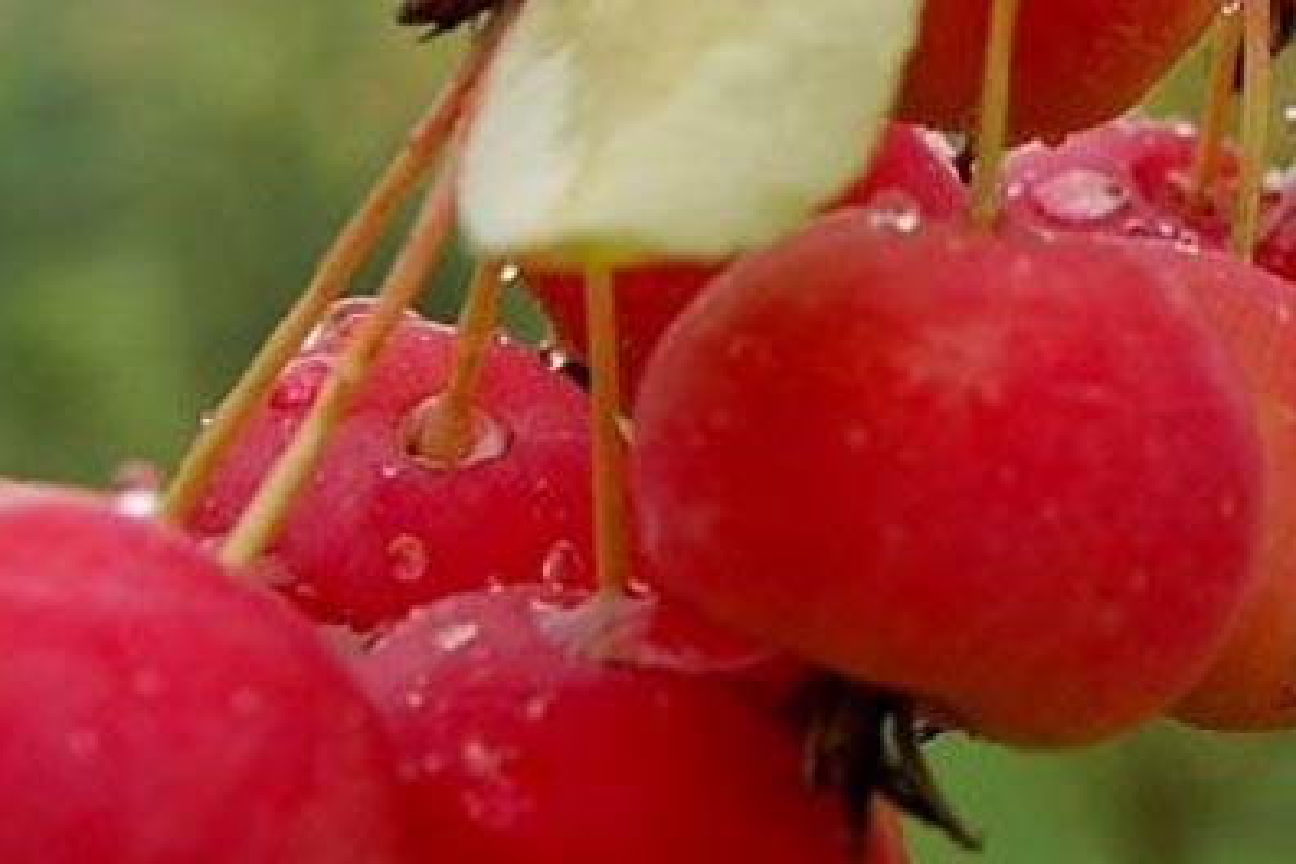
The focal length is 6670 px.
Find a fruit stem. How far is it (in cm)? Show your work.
Position in the image: (325, 276)
Opposite edges: (162, 512), (495, 27)
Apparent size = √((495 − 162)² + (512 − 27)²) = 588 px
Actual size ≈ 2.6 cm
Depth = focal length × actual size / apparent size = 6670 × 2.6 / 588 = 29.5 cm
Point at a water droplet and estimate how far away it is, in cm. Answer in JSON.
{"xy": [476, 443], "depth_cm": 31.5}
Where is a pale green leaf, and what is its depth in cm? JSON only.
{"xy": [705, 37], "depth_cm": 27.6}
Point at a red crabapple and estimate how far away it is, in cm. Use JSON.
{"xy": [76, 800], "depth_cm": 26.5}
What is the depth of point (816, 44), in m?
0.273
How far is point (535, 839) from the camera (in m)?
0.283
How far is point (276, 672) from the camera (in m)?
0.271
